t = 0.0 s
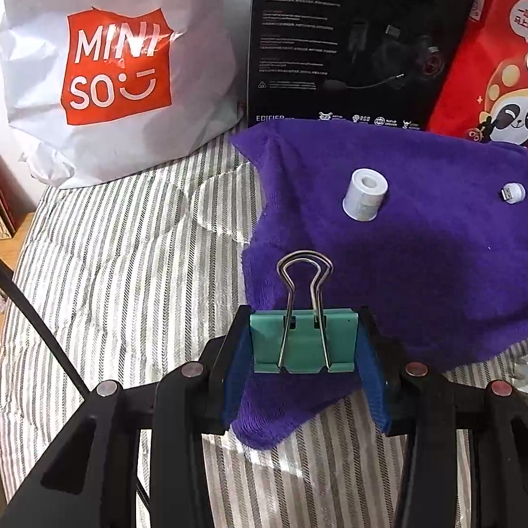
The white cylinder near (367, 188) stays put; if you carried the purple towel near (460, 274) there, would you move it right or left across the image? left
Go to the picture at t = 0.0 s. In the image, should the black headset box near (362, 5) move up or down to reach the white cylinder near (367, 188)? down
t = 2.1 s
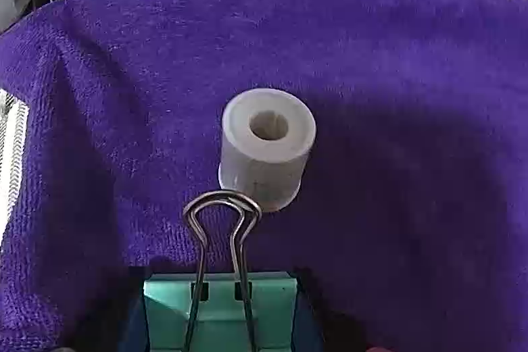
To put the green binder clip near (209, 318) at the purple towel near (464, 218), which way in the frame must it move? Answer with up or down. up
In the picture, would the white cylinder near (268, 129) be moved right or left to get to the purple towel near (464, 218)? right
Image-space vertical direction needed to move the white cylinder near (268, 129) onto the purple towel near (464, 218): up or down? down
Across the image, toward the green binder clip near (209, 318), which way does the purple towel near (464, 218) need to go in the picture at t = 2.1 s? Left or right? left
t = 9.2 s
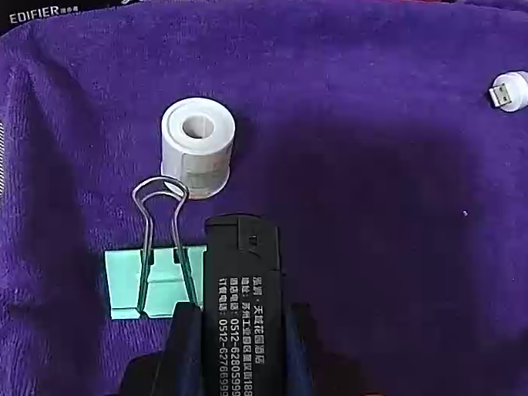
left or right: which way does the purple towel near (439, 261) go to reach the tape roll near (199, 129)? left
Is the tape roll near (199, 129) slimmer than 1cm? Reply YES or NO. NO
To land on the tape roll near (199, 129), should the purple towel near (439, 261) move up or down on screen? up
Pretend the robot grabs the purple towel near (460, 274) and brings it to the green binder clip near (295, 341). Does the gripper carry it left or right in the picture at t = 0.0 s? left
